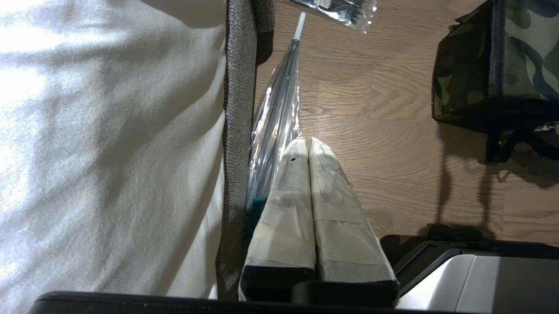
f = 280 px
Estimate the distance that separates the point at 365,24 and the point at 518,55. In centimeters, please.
The distance is about 30.4 cm.

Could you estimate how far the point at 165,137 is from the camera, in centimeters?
The point at 165,137 sits about 17.5 cm away.

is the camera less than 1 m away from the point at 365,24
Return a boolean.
True

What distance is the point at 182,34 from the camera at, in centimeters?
Depth: 18.0 cm.

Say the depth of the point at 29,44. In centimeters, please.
About 9.2 cm.

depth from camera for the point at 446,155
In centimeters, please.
Estimated at 63.0 cm.

